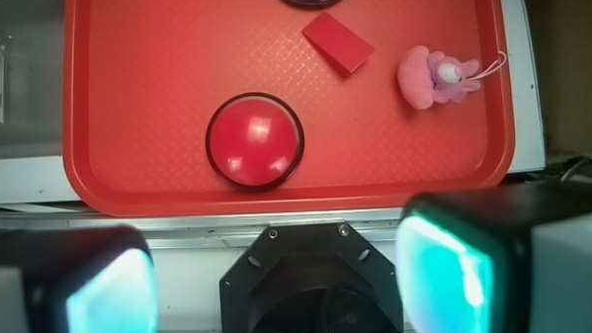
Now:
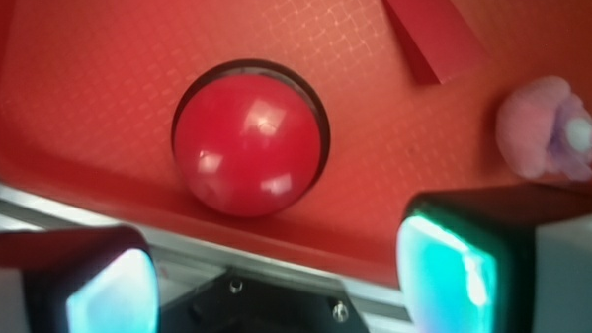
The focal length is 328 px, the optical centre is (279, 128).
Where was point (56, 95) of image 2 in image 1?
[128, 153]
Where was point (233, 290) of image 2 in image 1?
[272, 237]
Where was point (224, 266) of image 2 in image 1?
[263, 225]
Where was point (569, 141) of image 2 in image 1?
[444, 79]
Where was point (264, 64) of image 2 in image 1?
[249, 94]
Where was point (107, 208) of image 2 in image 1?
[179, 211]
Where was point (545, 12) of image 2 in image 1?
[409, 9]
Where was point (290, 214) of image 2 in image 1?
[294, 182]
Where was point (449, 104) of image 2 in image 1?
[367, 84]
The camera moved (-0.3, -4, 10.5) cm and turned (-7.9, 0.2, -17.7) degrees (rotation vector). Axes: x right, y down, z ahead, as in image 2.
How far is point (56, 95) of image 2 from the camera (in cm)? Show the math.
In image 1: (128, 153)
Lens distortion: too large to triangulate
Depth ≈ 17.8 cm
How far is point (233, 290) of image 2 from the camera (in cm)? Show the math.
In image 1: (272, 237)
Lens distortion: small
Without the rotation = (272, 237) rotated by (7.9, -0.2, 17.7) degrees = (246, 182)
Disparity in y = 182 - 290 = -108 px
Pixels from centre = 182 - 128 = 54 px
Depth = (focal length · move down - pixels from centre · move ahead) / disparity = (328 · (-4) - 54 · 10.5) / (-108) = (-1312 - 567) / (-108) = -1879 / (-108) = 17.4 cm
